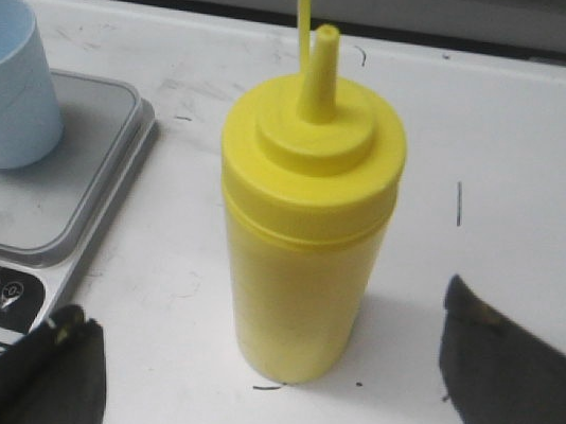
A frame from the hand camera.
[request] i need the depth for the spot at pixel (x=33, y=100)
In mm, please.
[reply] 282 mm
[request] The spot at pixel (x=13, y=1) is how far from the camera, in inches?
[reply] 10.9 in
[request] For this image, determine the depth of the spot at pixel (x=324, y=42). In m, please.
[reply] 0.143 m
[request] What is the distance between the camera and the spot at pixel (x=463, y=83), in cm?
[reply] 42.9 cm
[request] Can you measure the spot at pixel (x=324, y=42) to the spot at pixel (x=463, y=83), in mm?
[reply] 321 mm
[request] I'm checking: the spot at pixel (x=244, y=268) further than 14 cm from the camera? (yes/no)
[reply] yes
